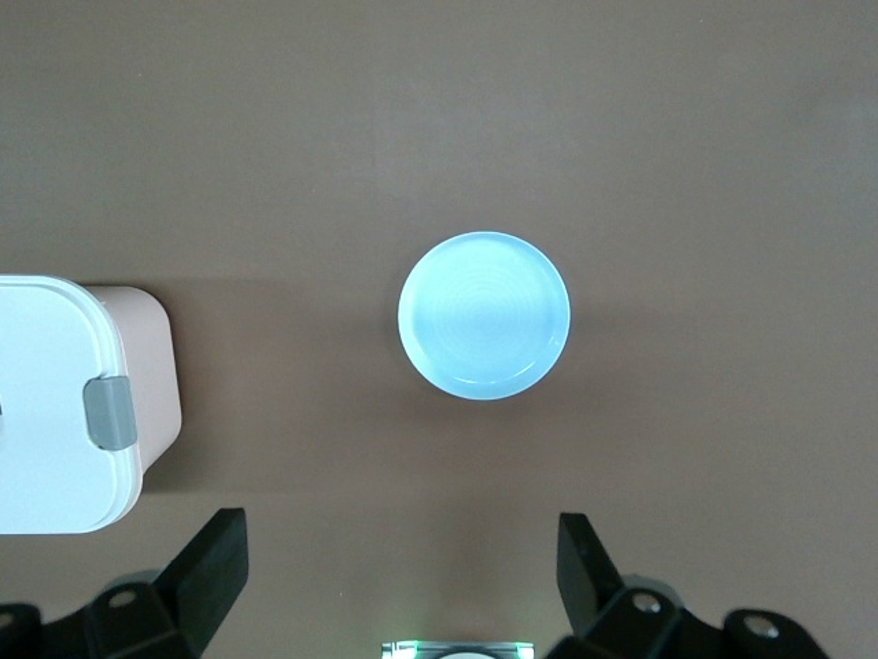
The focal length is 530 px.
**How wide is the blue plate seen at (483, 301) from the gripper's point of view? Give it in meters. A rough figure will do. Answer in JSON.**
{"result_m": 0.18}

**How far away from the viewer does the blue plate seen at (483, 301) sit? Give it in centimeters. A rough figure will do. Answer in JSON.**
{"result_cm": 58}

